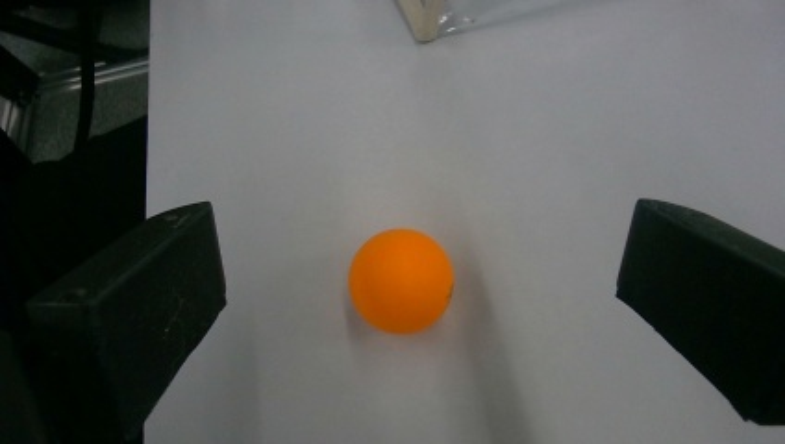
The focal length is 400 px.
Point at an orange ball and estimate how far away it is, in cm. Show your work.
Location: (402, 269)
Edge pixels: (348, 281), (452, 281)
Size in pixels = 452 − 348 = 104 px
True size ≈ 3.8 cm
Depth = focal length × true size ÷ size in pixels = 400 × 3.8 ÷ 104 = 14.6 cm
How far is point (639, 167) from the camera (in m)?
0.189
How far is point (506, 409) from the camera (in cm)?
15.3
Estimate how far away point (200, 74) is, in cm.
23.7
